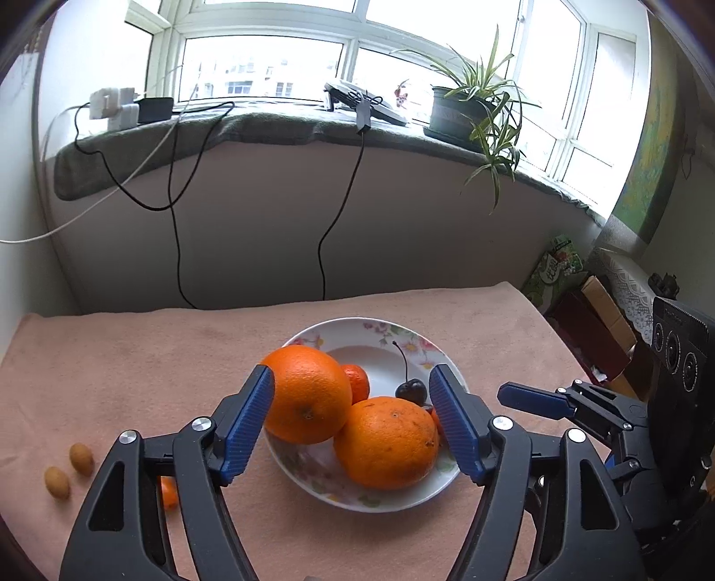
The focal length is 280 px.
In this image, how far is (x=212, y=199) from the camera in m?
0.33

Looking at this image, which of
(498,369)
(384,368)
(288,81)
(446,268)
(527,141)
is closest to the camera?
(384,368)

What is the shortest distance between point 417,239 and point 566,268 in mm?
514

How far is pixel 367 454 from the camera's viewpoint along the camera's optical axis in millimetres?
146

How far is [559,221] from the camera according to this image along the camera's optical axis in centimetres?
61.9

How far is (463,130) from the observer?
0.43 m

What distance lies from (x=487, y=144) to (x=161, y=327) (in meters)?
0.49

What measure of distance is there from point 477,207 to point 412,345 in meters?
0.38

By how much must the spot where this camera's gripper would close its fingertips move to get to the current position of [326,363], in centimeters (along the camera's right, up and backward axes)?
(-1.5, -0.5, -3.1)

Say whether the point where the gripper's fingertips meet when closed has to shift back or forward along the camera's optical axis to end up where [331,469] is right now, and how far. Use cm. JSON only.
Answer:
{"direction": "forward", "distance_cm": 4.0}

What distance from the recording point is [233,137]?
282mm

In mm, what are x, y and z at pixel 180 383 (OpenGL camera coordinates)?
(-157, -79, -207)

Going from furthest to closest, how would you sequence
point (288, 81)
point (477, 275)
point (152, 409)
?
point (288, 81) → point (477, 275) → point (152, 409)

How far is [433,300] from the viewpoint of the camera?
1.220ft

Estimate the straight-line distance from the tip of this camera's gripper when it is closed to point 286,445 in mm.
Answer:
93

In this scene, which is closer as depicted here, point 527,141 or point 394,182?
point 394,182

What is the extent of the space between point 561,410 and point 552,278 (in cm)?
72.1

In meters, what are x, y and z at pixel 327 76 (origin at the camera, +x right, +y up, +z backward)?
(-0.101, 0.906, -0.856)

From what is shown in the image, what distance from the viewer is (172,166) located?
0.28 metres

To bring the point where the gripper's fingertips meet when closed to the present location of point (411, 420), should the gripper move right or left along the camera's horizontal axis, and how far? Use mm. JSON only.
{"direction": "right", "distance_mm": 39}

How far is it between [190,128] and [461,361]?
0.45 m

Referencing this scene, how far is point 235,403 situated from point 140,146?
367mm

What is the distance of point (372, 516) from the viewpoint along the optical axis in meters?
0.16

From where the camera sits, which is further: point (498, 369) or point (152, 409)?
point (498, 369)

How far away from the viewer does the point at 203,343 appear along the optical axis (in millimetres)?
246

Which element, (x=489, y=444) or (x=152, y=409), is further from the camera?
(x=152, y=409)

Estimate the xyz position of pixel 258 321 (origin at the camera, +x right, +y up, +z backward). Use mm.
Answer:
(-101, -26, -285)
